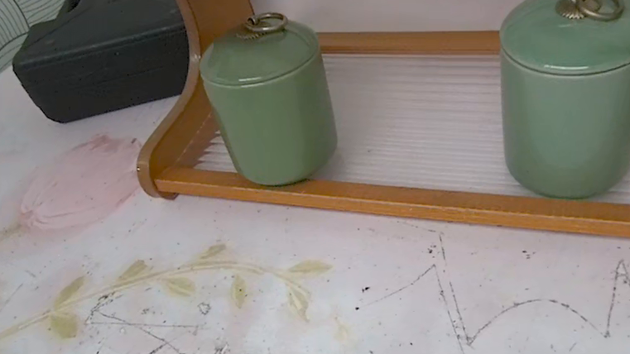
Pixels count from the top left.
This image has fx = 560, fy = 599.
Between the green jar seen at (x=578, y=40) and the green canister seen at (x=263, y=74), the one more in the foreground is the green jar.
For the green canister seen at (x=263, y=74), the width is 7.1cm.
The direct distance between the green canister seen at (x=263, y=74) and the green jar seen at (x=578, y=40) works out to 17.2cm.
